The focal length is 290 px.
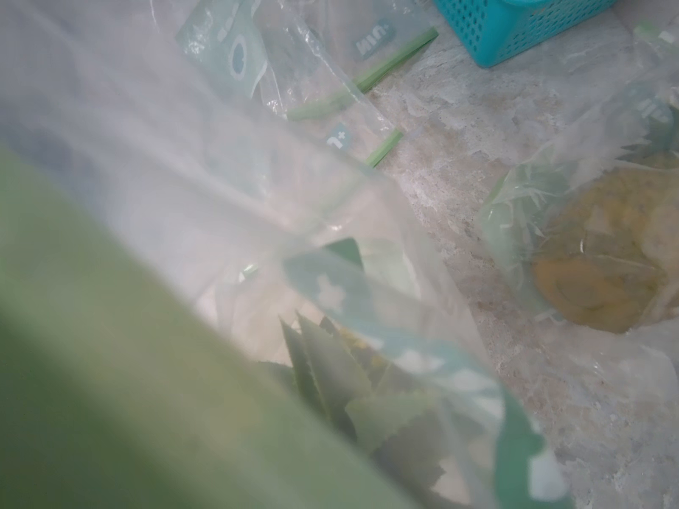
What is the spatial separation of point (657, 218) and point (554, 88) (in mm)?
248

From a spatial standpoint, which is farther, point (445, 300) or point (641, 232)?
point (445, 300)

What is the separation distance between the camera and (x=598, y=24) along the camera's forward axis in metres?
0.38

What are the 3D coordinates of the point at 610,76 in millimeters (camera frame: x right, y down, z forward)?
(349, -212, 370)

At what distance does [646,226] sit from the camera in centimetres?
20.1

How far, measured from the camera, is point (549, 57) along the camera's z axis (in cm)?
38.1

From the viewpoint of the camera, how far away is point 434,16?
0.41 metres

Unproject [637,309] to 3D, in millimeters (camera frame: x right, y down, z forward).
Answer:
(221, 38, 203)

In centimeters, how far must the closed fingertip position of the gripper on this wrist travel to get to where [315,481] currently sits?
2.8

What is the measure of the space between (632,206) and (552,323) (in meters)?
0.13

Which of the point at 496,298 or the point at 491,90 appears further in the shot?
the point at 491,90

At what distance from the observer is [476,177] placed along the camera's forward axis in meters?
0.35

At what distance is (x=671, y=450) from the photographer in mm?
255

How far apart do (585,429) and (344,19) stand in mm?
531

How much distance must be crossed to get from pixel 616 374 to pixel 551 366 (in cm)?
6.2

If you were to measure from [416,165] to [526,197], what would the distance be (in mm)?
149

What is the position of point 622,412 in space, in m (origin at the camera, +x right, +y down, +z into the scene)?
(0.280, 0.145, 0.267)

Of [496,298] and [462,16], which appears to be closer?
[496,298]

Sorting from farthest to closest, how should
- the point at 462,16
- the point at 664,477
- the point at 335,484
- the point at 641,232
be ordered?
the point at 462,16, the point at 664,477, the point at 641,232, the point at 335,484

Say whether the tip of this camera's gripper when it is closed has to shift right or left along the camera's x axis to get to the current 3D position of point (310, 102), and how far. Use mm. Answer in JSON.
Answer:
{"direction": "left", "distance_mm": 39}

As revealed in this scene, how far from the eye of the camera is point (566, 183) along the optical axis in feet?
0.74

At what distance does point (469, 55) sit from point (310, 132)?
0.785ft

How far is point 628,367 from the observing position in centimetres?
27.7

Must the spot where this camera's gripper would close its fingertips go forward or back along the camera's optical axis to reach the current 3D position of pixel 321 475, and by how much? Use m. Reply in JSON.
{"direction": "back", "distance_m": 0.025}

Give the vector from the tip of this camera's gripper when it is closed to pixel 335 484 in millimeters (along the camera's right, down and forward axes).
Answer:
(-6, 85, 87)

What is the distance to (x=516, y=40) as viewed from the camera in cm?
34.2

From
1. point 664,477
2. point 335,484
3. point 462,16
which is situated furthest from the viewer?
point 462,16
